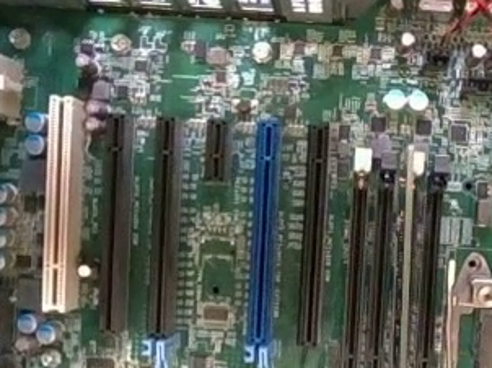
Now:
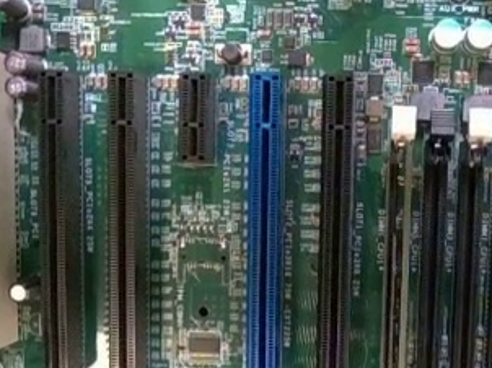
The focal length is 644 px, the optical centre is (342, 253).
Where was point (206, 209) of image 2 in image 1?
[221, 215]
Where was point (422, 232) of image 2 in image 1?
[375, 236]
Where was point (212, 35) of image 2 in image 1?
[230, 92]
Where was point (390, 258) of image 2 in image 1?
[352, 254]
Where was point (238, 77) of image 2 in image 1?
[248, 123]
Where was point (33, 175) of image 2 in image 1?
[95, 187]
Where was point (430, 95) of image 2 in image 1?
[383, 140]
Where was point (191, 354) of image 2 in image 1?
[205, 320]
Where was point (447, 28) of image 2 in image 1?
[395, 95]
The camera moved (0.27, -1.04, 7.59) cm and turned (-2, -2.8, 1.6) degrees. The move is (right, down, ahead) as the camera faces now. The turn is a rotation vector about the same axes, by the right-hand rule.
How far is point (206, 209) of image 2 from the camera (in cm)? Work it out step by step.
In image 1: (221, 215)
Lens distortion: small
With the camera's turn undone = (221, 215) rotated by (2, 2.8, -1.6) degrees = (252, 196)
Disparity in x = 252 - 206 = 46 px
Pixels from centre = 252 - 342 = -90 px
Depth = (focal length * move right - pixels from centre * move ahead) / disparity = (644 * 0.27 - (-90) * 7.59) / 46 = (173.88 - (-683.1)) / 46 = 856.98 / 46 = 18.6 cm
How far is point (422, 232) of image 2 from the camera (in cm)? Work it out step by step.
In image 1: (375, 236)
Lens distortion: small
With the camera's turn undone = (375, 236) rotated by (2, 2.8, -1.6) degrees = (406, 212)
Disparity in y = 212 - 232 = -20 px
Pixels from centre = 212 - 253 = -41 px
Depth = (focal length * move down - pixels from centre * move ahead) / disparity = (644 * (-1.04) - (-41) * 7.59) / (-20) = (-669.76 - (-311.19)) / (-20) = -358.57 / (-20) = 17.9 cm
